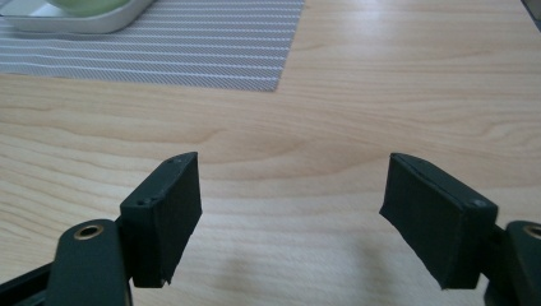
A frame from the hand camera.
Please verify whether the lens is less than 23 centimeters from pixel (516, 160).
yes
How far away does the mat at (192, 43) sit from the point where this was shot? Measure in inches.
9.3
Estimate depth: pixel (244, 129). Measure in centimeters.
16.9
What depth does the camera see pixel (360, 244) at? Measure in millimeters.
121
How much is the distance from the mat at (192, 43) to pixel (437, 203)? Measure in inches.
8.8
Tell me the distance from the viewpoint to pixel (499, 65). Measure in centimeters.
17.9
